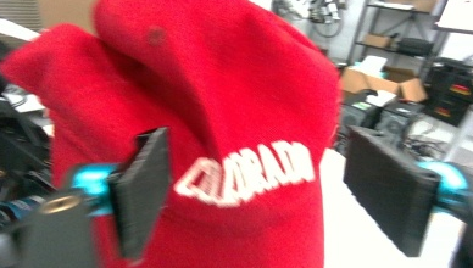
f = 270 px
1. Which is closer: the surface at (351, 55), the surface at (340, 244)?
the surface at (340, 244)
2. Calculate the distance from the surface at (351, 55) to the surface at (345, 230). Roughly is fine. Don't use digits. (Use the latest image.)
ten feet
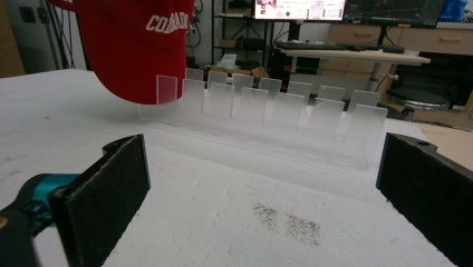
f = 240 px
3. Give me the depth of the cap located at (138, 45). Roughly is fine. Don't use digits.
one foot
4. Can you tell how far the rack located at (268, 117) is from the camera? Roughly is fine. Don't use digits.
one foot
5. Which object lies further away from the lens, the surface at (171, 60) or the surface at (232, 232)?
the surface at (171, 60)
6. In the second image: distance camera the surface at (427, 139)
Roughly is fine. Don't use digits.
one foot
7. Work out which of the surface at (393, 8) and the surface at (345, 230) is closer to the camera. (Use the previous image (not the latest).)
the surface at (345, 230)
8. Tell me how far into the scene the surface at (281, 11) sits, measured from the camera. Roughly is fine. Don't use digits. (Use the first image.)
nine feet
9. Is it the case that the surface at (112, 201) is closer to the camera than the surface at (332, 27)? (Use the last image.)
yep
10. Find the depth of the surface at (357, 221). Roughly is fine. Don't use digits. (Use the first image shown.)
one foot
